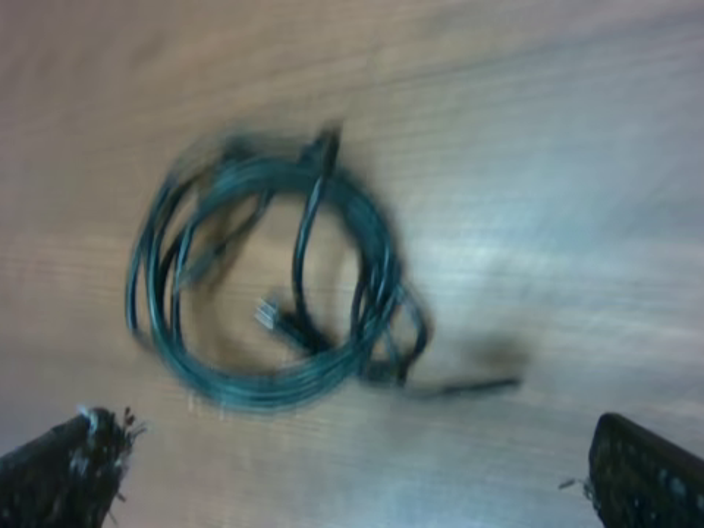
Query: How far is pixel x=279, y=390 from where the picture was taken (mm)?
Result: 239 mm
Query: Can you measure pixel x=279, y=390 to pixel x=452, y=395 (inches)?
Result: 3.4 in
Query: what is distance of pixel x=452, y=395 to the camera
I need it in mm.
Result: 229 mm
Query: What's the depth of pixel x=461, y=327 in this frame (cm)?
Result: 23.0 cm
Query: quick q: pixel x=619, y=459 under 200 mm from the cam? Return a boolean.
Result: true
